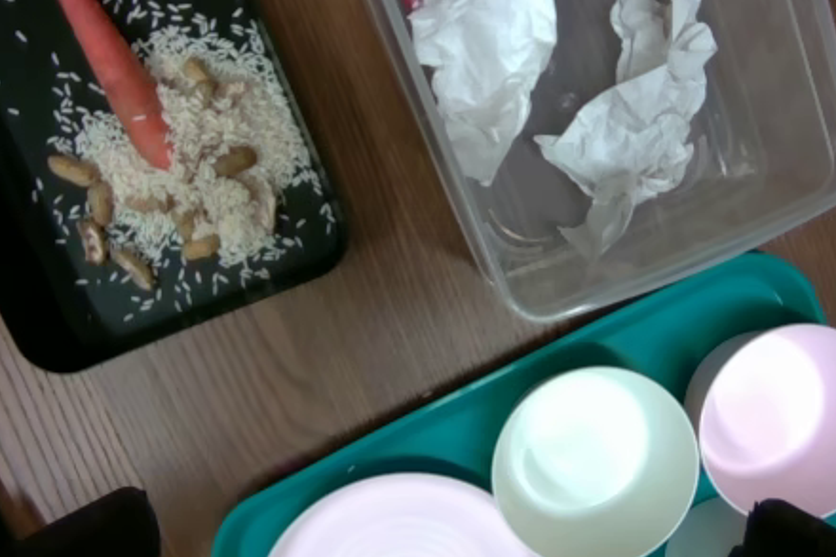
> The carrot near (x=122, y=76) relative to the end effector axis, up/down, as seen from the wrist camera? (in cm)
Nudge it 3.9 centimeters up.
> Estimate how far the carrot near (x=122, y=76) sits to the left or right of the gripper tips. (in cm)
17.2 centimeters left to line up with the carrot near (x=122, y=76).
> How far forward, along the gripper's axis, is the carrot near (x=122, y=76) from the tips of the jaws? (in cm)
Approx. 26.9 centimeters.
